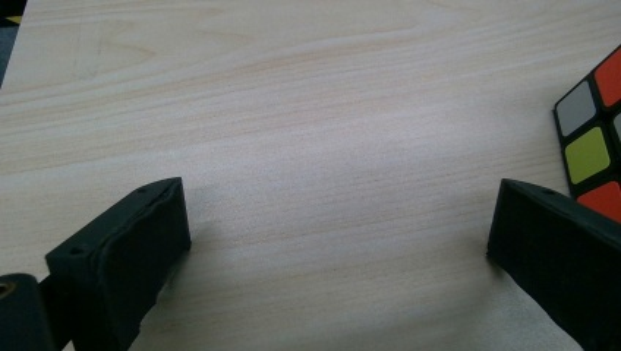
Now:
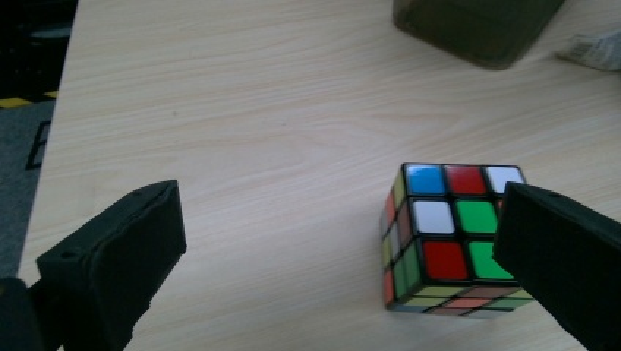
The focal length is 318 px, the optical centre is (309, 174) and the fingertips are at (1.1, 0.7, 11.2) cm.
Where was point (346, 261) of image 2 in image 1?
[501, 170]
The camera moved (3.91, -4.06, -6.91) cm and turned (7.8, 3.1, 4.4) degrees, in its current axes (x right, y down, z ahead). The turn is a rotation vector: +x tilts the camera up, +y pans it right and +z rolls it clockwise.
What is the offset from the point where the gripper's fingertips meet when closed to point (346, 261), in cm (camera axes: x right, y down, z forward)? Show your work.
Match in image 1: (501, 170)
Lens distortion: small
Without the rotation = (501, 170) rotated by (-7.8, -3.1, -4.4) degrees = (480, 199)
Parallax in x = 480 - 346 = 134 px
Pixels from centre = 480 - 309 = 171 px
Depth = (focal length * move right - pixels from centre * move ahead) / parallax = (318 * 3.91 - 171 * (-6.91)) / 134 = (1243.38 - (-1181.61)) / 134 = 2424.99 / 134 = 18.1 cm
Right of the camera = (x - centre x) * depth / focal length = (346 - 309) * 18.1 / 318 = 2.1 cm
Down from the camera = (y - centre y) * depth / focal length = (261 - 174) * 18.1 / 318 = 5.0 cm
Offset = (right, down, depth) - fingertips = (2.1, 5.0, 18.1) - (1.1, 0.7, 11.2) = (1.0, 4.3, 6.9) cm
Between the fingers? no
